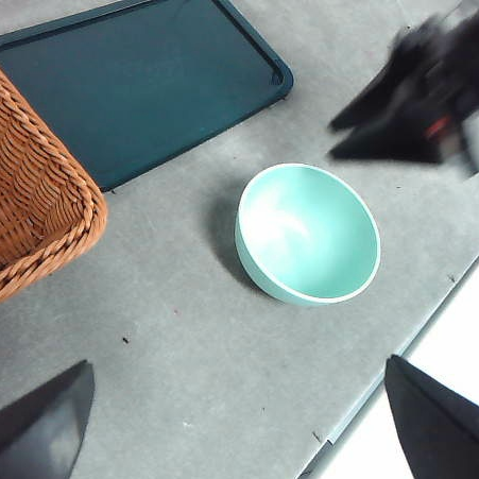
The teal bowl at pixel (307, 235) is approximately 12.3 cm in width.
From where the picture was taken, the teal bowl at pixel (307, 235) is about 44.1 cm away.
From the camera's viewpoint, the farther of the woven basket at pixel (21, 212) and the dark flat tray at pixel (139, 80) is the dark flat tray.
